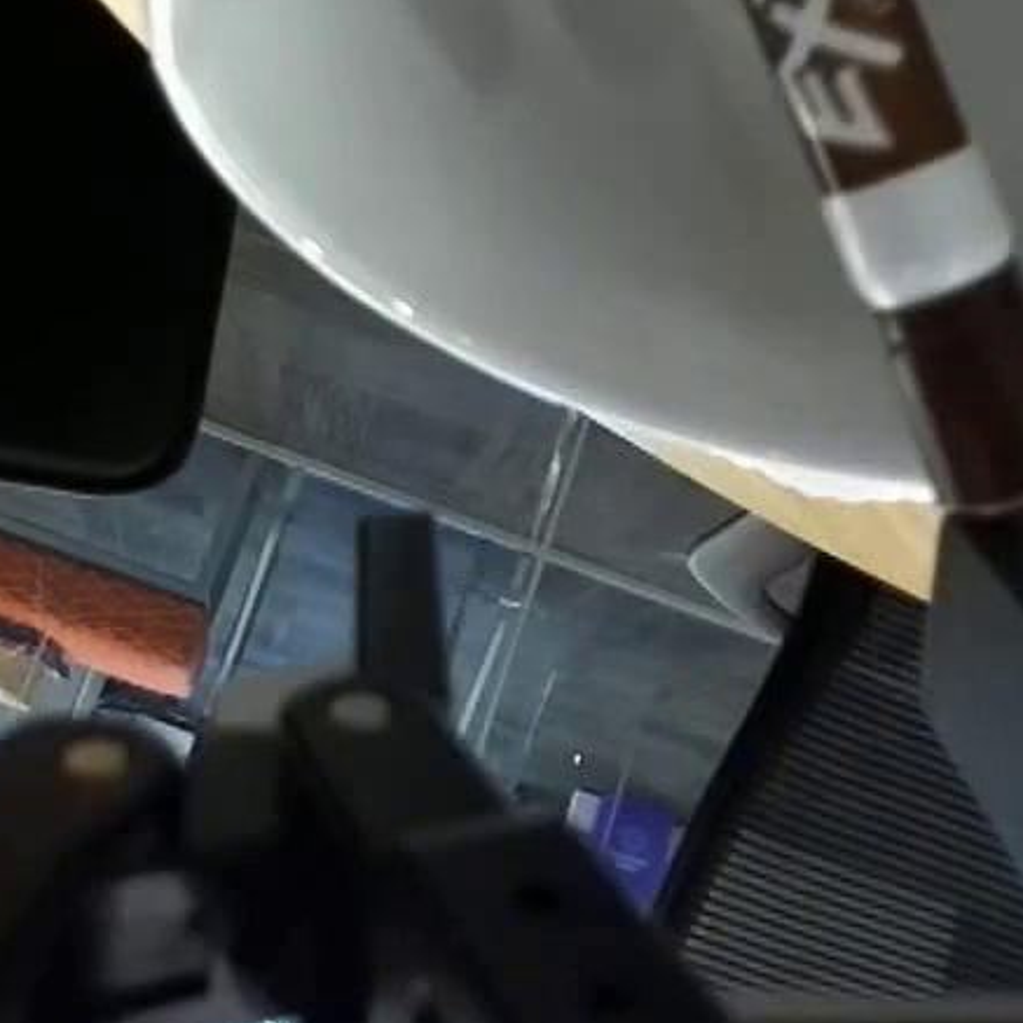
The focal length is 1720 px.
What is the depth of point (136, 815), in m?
0.11
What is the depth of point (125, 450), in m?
0.55
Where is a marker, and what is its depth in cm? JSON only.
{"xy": [843, 73], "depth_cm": 14.4}
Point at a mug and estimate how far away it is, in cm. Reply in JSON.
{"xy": [401, 73], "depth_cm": 19.0}
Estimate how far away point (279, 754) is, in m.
0.12
